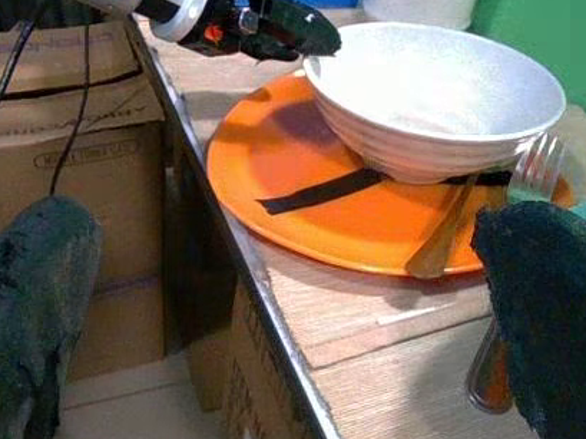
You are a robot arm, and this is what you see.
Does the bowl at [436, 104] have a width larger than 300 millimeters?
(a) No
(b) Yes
a
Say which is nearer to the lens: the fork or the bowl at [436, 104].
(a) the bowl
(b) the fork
b
